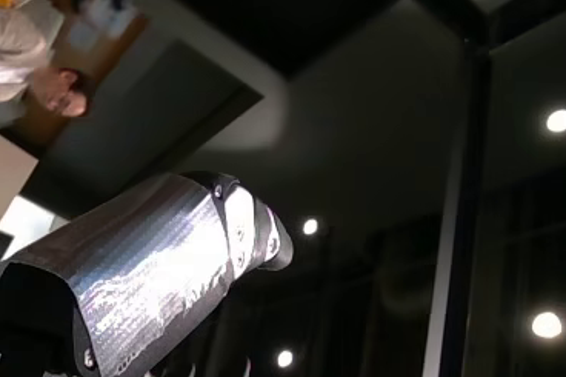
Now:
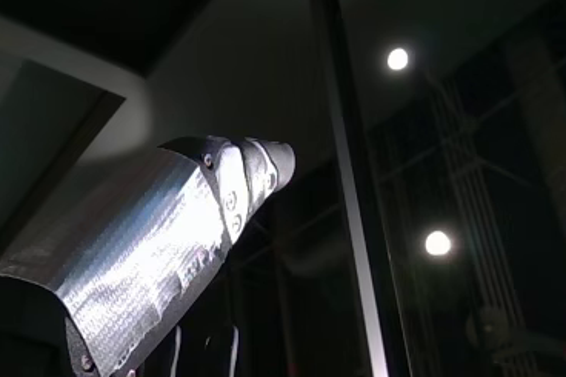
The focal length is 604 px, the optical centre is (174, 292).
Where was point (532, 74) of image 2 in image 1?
out of view
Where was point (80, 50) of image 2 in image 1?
[232, 40]
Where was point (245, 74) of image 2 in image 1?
[391, 100]
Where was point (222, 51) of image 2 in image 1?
[373, 71]
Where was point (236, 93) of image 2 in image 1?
[376, 116]
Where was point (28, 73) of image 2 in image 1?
[176, 51]
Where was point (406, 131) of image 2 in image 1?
[548, 197]
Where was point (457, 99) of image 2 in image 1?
out of view
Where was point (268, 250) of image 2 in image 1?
[367, 281]
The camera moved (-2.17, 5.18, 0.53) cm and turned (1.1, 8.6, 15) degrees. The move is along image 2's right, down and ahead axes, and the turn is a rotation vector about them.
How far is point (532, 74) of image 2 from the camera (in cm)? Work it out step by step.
In image 1: out of view, so can't triangulate
Depth ≈ 327.1 cm
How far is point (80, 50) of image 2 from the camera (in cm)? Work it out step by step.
In image 1: (232, 40)
Lens distortion: small
Corrected for the turn = (232, 40) rotated by (-1.1, -8.6, -15) degrees = (77, 58)
Parallax in y = 58 - 50 = 8 px, too small to triangulate
Depth ≈ 379.1 cm
